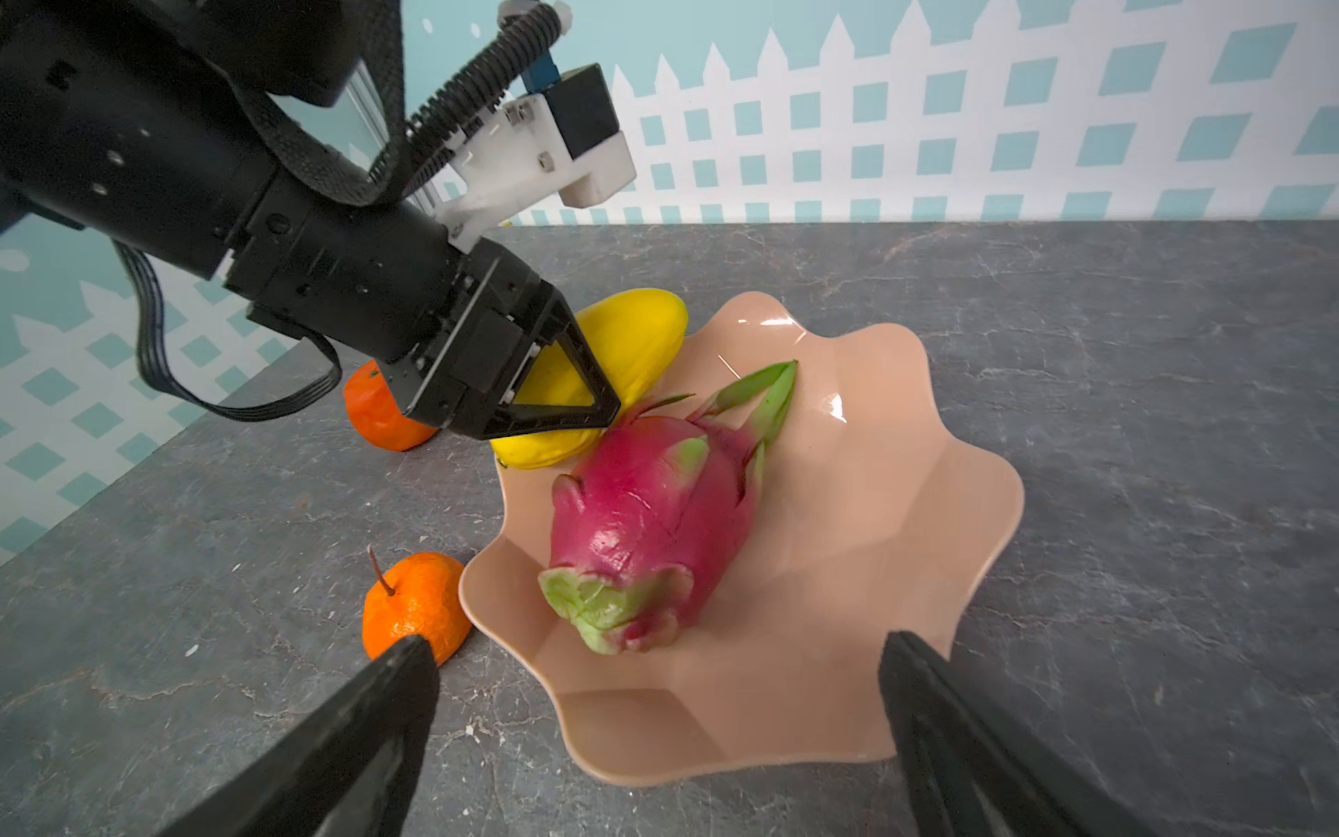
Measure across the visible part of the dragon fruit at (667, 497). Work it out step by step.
True span ≈ 8.5 cm
Opposite edges: (575, 468), (751, 524)
Span in the image = √((751 − 575)² + (524 − 468)²) = 185 px
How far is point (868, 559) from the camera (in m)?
0.225
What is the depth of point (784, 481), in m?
0.279
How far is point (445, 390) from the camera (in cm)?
17.8
